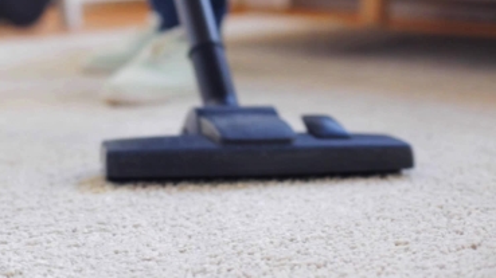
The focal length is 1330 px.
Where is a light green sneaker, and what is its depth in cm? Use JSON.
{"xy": [155, 73], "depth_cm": 167.2}
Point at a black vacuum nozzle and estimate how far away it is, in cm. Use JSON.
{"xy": [253, 149], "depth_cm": 119.5}
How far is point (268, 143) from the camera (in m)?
1.20
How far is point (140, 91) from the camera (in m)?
1.61
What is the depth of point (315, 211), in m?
1.13
